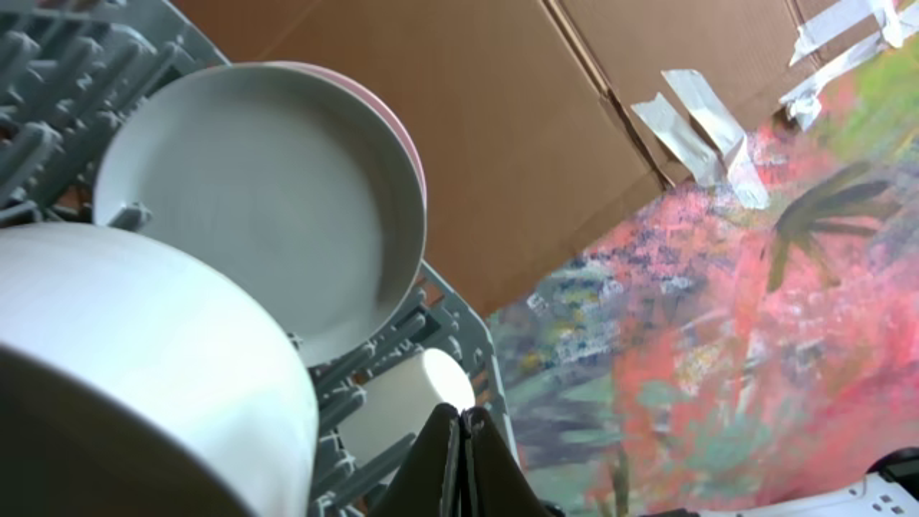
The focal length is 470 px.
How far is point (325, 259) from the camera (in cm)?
30.7
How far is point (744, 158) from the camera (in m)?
0.85
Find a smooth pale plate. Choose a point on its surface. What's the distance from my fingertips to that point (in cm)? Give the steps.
Where the fingertips would meet: pixel (456, 424), depth ~ 9.5 cm
Smooth pale plate: pixel (260, 158), depth ~ 28.2 cm
Ahead = object depth - fingertip depth = 28.2 - 9.5 = 18.7 cm
Right of the fingertips ~ -12.0 cm
Down from the fingertips ~ -9.5 cm
Straight-line distance = sqrt(ahead**2 + right**2 + down**2) = sqrt(18.7**2 + (-12.0)**2 + (-9.5)**2) = 24.2 cm
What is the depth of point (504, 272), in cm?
88.2
